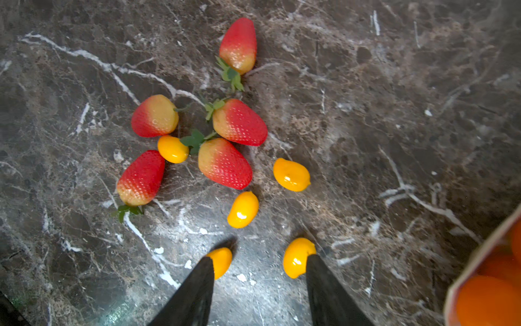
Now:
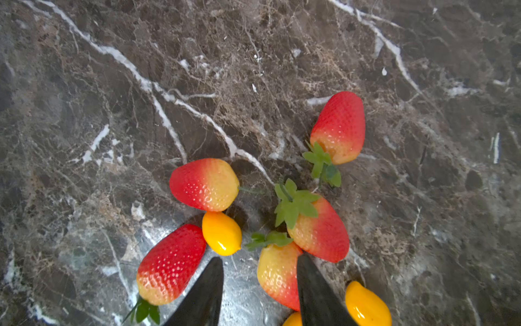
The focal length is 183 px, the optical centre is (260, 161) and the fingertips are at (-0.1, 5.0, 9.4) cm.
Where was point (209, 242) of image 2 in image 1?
[164, 155]
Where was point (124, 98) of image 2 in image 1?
[94, 81]
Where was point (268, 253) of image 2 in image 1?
[202, 147]
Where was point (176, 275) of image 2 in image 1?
[143, 179]
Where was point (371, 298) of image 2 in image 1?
[293, 164]
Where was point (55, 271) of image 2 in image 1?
[73, 214]
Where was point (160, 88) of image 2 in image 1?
[117, 66]
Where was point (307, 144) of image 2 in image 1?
[221, 67]
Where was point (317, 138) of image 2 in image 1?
[220, 56]
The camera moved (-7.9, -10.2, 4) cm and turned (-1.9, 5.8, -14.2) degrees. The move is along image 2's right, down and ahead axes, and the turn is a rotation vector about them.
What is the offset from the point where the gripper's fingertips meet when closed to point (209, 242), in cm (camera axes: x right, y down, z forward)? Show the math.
Same point in image 1: (164, 155)
Lens distortion: small
With the camera's turn undone = (164, 155) rotated by (1.9, -5.8, 14.2) degrees = (144, 121)
Parallax in y = 121 - 242 = -121 px
Pixels from centre = 121 - 161 = -40 px
Depth = (focal length * move down - pixels from centre * move ahead) / parallax = (183 * (-10.2) - (-40) * 4) / (-121) = (-1866.6 - (-160)) / (-121) = -1706.6 / (-121) = 14.1 cm
Right of the camera: about -3.9 cm
Down from the camera: about 5.9 cm
Offset = (right, down, depth) - fingertips = (-3.9, 5.9, 14.1) - (-0.1, 5.0, 9.4) = (-3.8, 0.9, 4.7) cm
If I closed now, would that point be between the fingertips? no
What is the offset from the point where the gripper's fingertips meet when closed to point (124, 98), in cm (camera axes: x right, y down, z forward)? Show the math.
Same point in image 1: (94, 81)
Lens distortion: small
With the camera's turn undone = (94, 81) rotated by (1.9, -5.8, 14.2) degrees = (83, 19)
Parallax in y = 19 - 98 = -79 px
Pixels from centre = 19 - 161 = -142 px
Depth = (focal length * move down - pixels from centre * move ahead) / parallax = (183 * (-10.2) - (-142) * 4) / (-79) = (-1866.6 - (-568)) / (-79) = -1298.6 / (-79) = 16.4 cm
Right of the camera: about -12.3 cm
Down from the camera: about -5.3 cm
Offset = (right, down, depth) - fingertips = (-12.3, -5.3, 16.4) - (-0.1, 5.0, 9.4) = (-12.2, -10.3, 7.0) cm
If I closed now, would that point be between the fingertips? no
